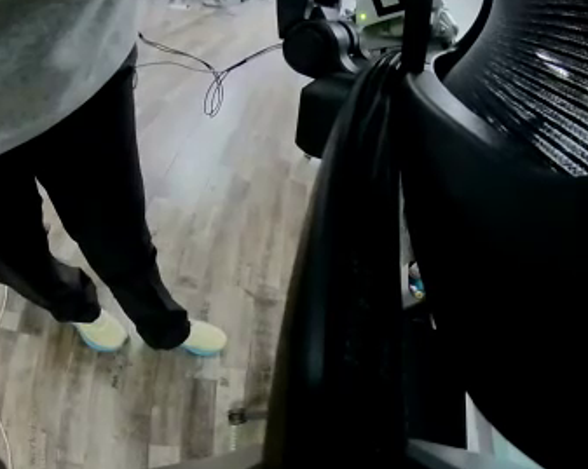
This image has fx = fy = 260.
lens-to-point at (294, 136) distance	1.858m.
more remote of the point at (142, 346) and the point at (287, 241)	The point at (287, 241).
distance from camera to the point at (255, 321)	0.998m.
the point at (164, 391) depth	0.738m.
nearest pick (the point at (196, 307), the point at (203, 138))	The point at (196, 307).
